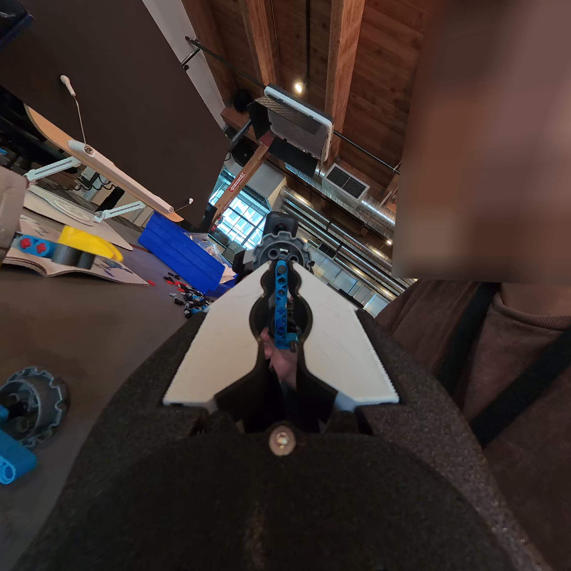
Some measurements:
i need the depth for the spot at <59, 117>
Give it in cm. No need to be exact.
35 cm
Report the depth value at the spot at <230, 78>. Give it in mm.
4330 mm
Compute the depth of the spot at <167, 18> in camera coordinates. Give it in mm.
3216 mm
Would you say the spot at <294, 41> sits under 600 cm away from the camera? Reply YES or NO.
YES
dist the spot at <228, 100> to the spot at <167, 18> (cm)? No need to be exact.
155 cm
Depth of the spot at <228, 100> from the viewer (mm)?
4695 mm
